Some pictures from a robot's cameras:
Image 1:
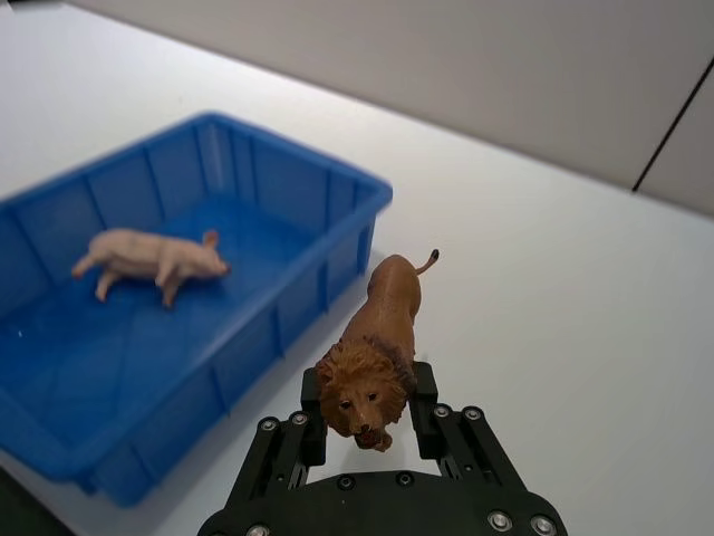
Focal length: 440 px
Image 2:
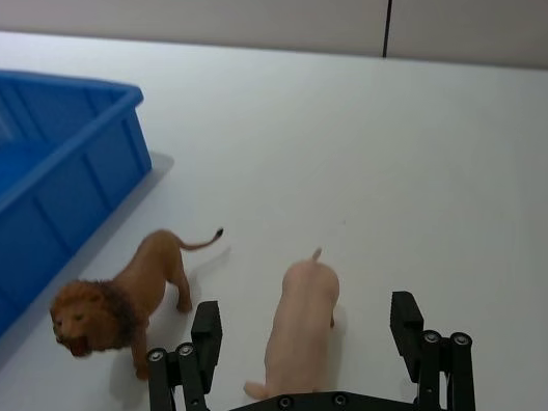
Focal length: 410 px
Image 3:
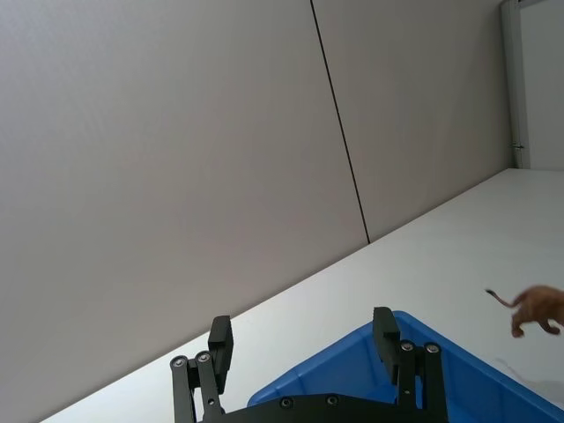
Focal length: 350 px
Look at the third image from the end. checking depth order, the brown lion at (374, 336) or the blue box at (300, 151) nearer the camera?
the brown lion
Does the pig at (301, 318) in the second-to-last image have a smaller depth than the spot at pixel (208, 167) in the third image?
yes
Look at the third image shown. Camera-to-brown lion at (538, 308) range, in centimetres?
25.9 centimeters
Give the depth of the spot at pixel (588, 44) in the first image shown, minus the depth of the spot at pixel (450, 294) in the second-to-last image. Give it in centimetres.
16.4 centimeters
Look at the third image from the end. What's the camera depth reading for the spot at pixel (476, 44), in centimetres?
46.6 centimeters
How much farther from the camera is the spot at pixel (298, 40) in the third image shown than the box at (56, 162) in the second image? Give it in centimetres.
28.3 centimeters
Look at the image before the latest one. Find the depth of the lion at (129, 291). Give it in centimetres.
20.1 centimeters
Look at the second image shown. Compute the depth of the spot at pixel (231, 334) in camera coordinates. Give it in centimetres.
24.0 centimeters
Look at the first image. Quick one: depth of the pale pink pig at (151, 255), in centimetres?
29.0 centimeters
